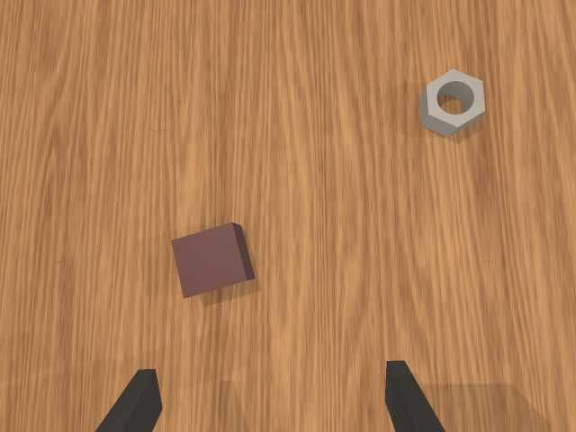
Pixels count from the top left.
Distance of the nut seen at (458,90) from the lens? Answer in centimetres.
=> Estimated at 16.4 centimetres.
Estimate the distance that separates the block seen at (212,259) and the spot at (463,285). Answer in centimetres.
=> Looks like 12.2 centimetres.
How far away from the viewer does the block seen at (212,259) sit? Answer in centimetres.
=> The block seen at (212,259) sits about 15.7 centimetres away.
Is the spot at (81,189) or the spot at (463,285) the nearer one?
=> The spot at (463,285) is closer to the camera.
How far away does the spot at (118,336) sit from the point where this was shot? Answer in centimetres.
=> Somewhere near 17.7 centimetres.
Give me the depth of the spot at (328,185). Answer in centimetres.
=> Estimated at 17.3 centimetres.
